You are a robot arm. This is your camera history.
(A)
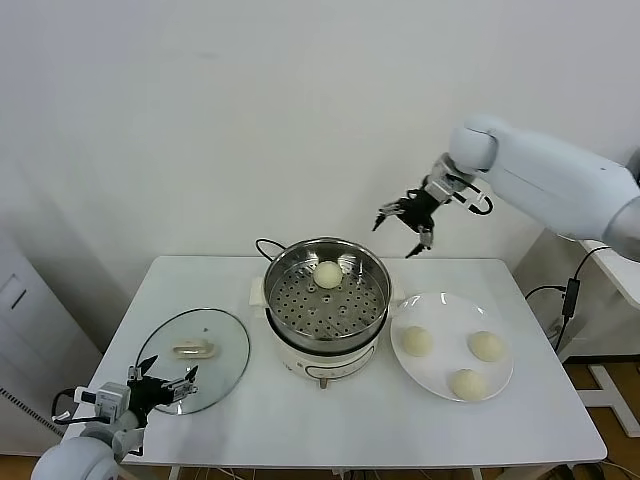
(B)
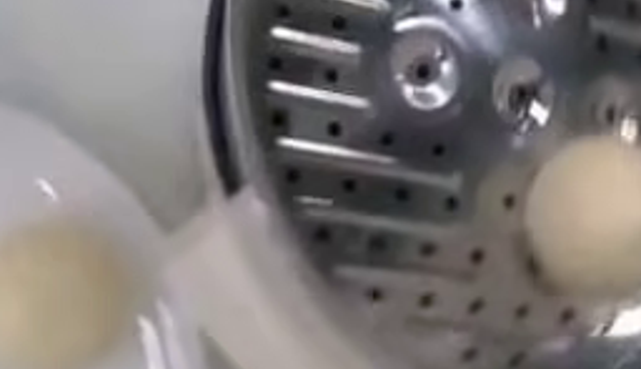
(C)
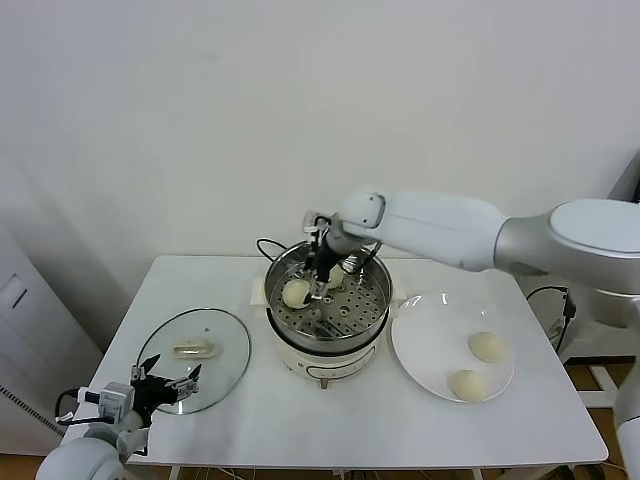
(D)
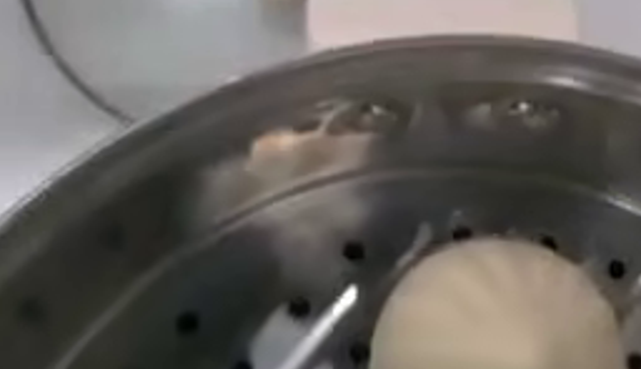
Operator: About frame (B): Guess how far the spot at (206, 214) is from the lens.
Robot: 0.309 meters
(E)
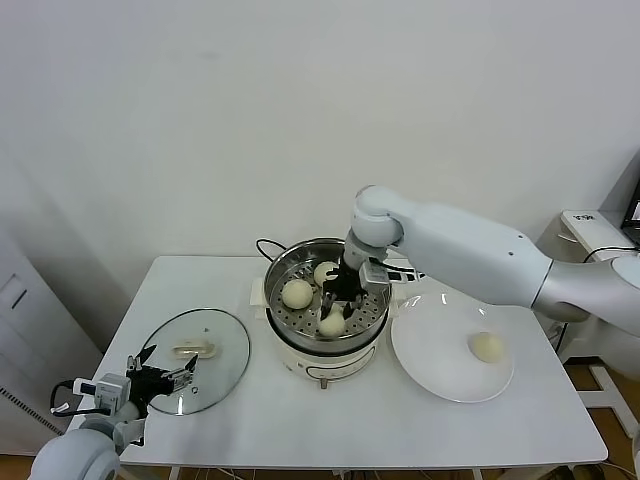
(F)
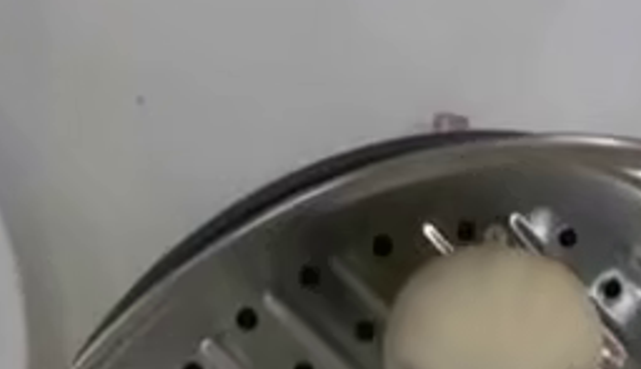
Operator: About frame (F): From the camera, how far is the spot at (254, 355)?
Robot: 0.257 meters
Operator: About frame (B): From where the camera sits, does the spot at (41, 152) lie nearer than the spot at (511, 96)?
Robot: No
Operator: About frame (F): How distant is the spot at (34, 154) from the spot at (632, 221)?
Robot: 0.264 meters
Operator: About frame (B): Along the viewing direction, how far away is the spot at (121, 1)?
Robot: 0.498 meters
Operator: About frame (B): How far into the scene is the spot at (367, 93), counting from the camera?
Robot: 0.372 meters
